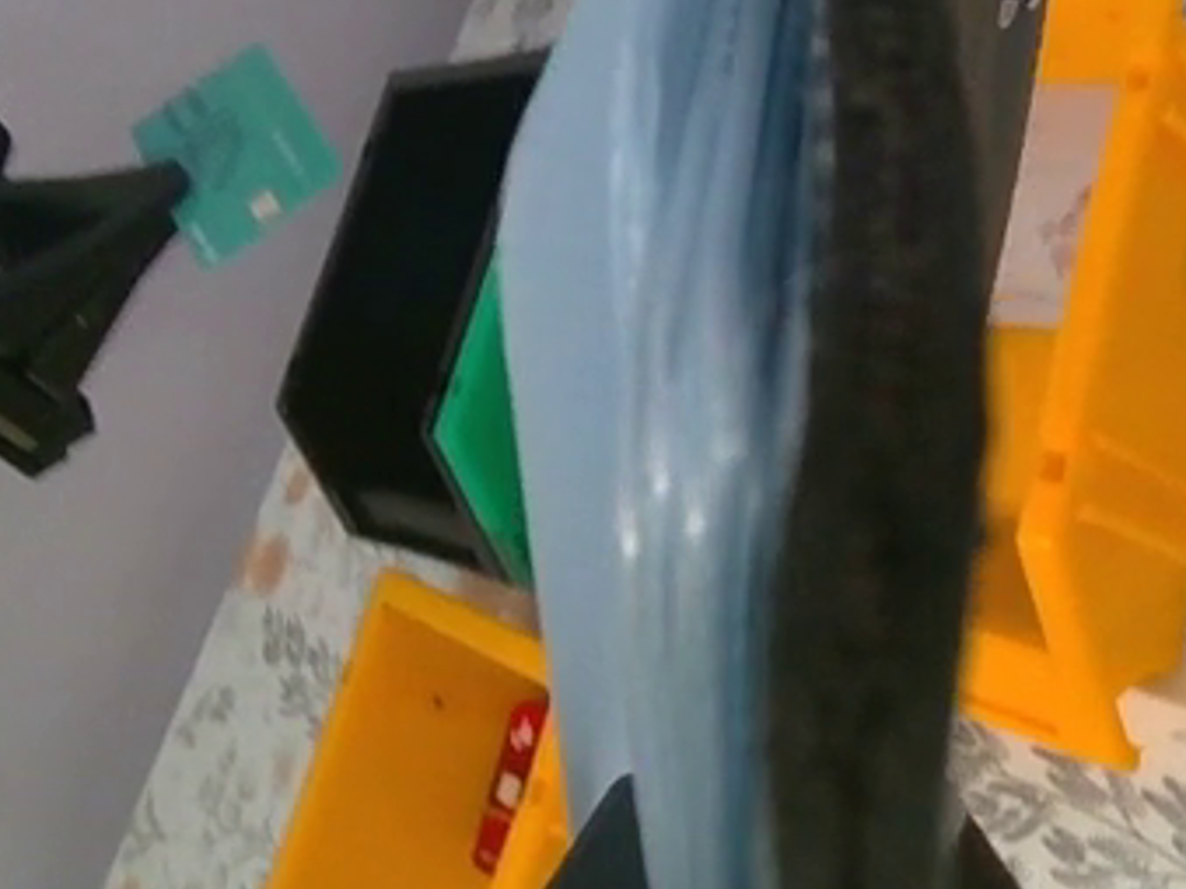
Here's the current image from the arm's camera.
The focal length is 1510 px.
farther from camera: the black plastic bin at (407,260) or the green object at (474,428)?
The black plastic bin.
